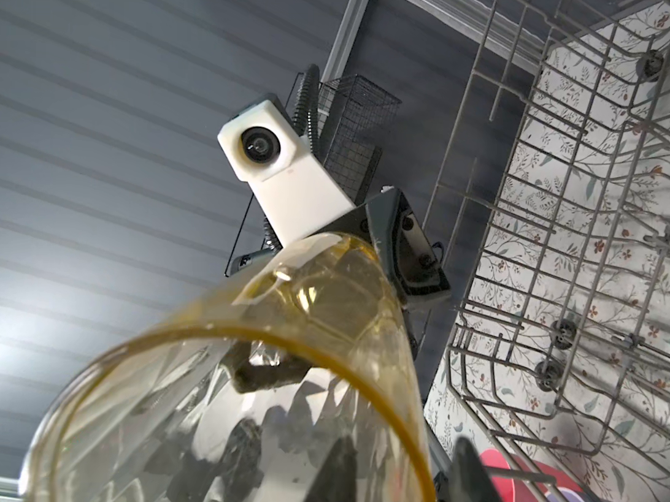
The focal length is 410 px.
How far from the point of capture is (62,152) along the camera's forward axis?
0.727 metres

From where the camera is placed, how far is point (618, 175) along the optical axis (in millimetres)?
474

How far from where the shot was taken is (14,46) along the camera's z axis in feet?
2.288

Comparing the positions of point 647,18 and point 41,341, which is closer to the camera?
point 647,18

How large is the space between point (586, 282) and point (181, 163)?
2.154ft

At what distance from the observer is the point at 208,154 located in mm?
753

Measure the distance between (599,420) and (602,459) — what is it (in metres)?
0.036

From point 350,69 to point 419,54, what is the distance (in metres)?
0.141

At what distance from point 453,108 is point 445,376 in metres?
0.489

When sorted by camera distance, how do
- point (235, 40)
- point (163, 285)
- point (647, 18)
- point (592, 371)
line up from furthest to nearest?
point (163, 285)
point (235, 40)
point (647, 18)
point (592, 371)

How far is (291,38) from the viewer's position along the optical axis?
738 mm

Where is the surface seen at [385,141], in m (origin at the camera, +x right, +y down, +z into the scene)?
(0.096, -0.191, 0.754)

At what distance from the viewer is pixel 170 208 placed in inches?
29.84

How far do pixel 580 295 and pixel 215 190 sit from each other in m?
0.606

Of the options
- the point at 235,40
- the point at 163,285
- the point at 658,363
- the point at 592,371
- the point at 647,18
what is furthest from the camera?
the point at 163,285

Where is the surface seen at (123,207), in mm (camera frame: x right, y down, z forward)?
(-340, -70, 750)

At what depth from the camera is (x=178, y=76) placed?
0.727 m

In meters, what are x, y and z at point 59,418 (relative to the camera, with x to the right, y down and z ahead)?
(-0.058, 0.033, 0.102)

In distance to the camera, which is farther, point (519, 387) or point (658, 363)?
point (519, 387)

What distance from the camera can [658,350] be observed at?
1.182 ft

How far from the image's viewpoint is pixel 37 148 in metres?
0.723

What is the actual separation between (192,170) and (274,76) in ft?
0.680

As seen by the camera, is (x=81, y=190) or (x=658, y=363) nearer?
(x=658, y=363)
